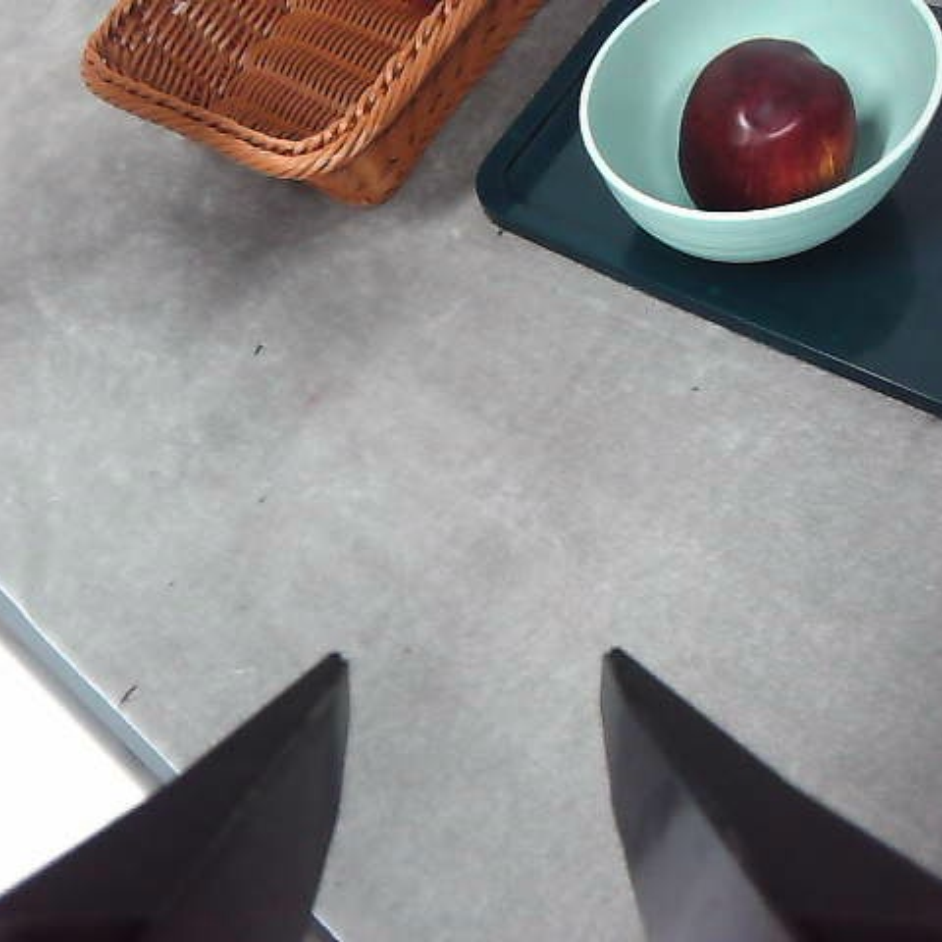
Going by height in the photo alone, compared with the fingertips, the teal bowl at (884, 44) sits higher.
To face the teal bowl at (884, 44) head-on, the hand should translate 5.8 inches to the right and 3.9 inches up.
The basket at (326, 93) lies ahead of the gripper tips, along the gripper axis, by 15.2 inches.
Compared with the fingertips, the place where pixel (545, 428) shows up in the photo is higher.
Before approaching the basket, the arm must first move 2.9 inches to the left and 3.4 inches up.
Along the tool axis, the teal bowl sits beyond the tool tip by 9.6 inches.
